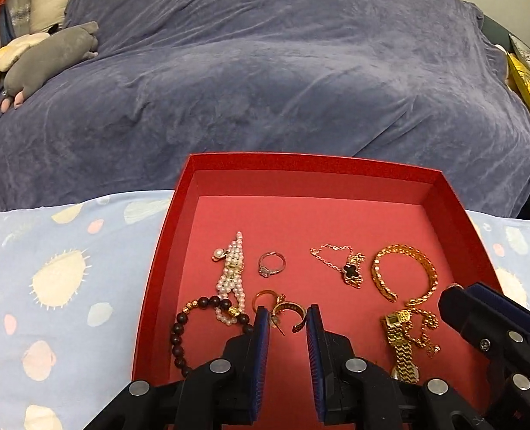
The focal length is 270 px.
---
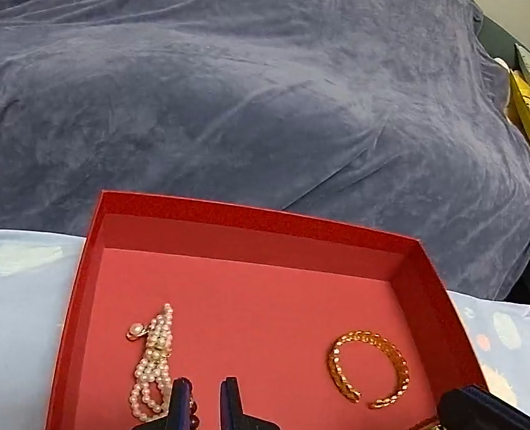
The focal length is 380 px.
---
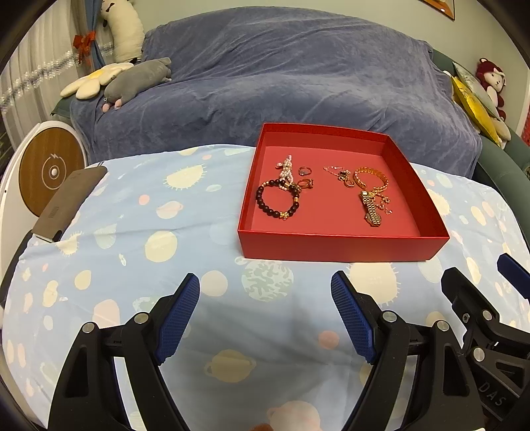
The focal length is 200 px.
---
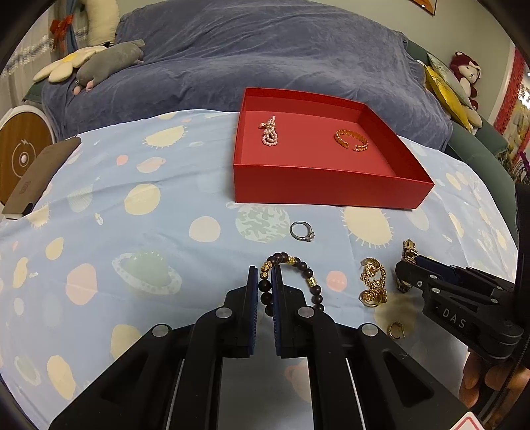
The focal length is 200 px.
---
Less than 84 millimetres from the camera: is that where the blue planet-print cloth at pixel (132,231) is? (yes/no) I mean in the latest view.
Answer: no
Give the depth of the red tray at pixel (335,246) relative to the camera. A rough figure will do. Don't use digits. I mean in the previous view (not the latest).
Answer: one hundred eighty-nine millimetres
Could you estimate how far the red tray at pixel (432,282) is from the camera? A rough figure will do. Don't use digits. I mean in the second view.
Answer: two hundred sixty-three millimetres
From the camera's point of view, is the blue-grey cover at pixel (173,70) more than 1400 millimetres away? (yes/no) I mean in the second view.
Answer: no
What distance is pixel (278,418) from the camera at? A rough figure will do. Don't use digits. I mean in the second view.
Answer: one hundred eighty-eight millimetres
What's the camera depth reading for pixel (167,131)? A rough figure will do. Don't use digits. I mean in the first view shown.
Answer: six hundred seven millimetres
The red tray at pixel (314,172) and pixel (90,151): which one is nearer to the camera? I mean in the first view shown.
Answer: the red tray at pixel (314,172)
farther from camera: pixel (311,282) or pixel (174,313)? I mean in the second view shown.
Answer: pixel (311,282)
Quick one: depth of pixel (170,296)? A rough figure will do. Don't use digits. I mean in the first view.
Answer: one hundred sixty-seven millimetres
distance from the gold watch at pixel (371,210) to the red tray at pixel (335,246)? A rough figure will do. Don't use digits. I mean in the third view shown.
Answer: one hundred four millimetres
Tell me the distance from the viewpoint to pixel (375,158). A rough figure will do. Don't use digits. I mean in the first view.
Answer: six hundred forty-four millimetres
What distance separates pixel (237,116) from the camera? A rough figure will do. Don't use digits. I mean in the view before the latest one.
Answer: six hundred ninety-four millimetres
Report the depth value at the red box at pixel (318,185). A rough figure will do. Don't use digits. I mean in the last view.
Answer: one hundred ninety-one millimetres
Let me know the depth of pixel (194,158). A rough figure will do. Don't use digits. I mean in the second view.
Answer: six hundred forty-three millimetres
